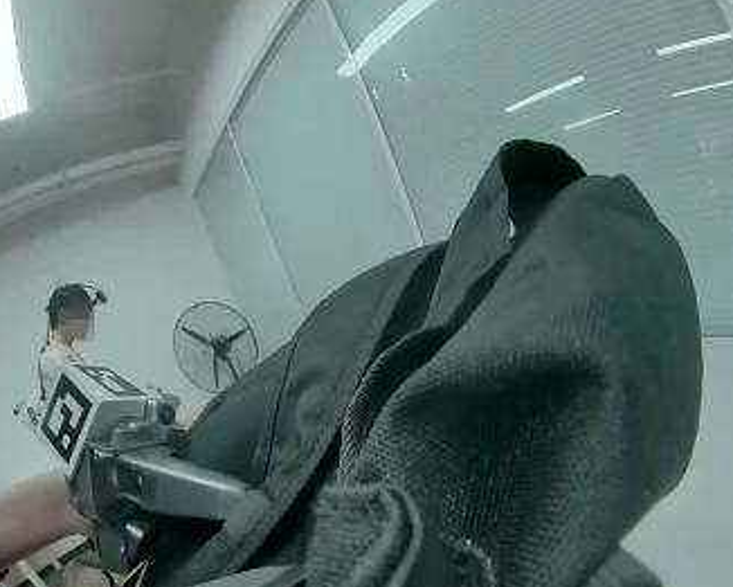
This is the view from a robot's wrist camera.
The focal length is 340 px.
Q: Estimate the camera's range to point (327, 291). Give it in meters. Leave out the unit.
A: 1.93
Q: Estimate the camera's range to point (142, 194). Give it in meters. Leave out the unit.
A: 2.92
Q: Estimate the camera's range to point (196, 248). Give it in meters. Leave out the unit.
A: 3.04
